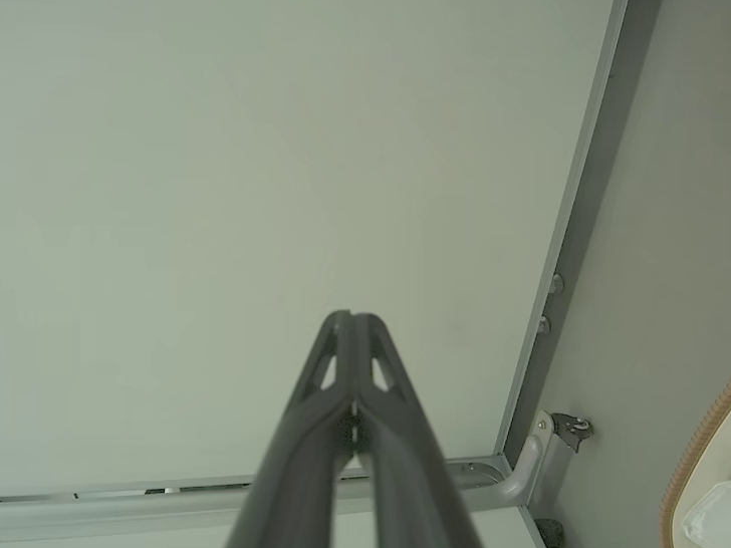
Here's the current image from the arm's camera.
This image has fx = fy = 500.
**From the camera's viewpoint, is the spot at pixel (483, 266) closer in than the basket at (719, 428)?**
no

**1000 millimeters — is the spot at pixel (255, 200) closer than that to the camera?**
yes

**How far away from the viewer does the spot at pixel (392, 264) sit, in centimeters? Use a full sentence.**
The range from the camera to the spot at pixel (392, 264) is 76.2 centimeters.

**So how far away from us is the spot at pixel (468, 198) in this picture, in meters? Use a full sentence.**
Along the camera's viewing axis, the spot at pixel (468, 198) is 0.727 meters out.

